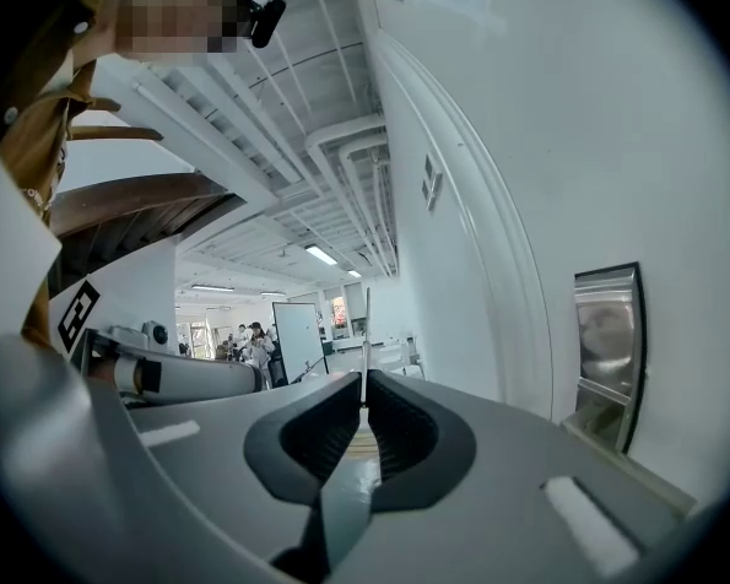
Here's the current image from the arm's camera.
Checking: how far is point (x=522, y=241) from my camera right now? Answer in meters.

0.191

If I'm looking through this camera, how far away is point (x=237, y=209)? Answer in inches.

59.4

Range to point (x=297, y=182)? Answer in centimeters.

143.0

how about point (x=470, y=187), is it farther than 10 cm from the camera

yes

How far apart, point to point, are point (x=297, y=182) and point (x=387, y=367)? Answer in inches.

118.8

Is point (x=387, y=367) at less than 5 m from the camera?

yes

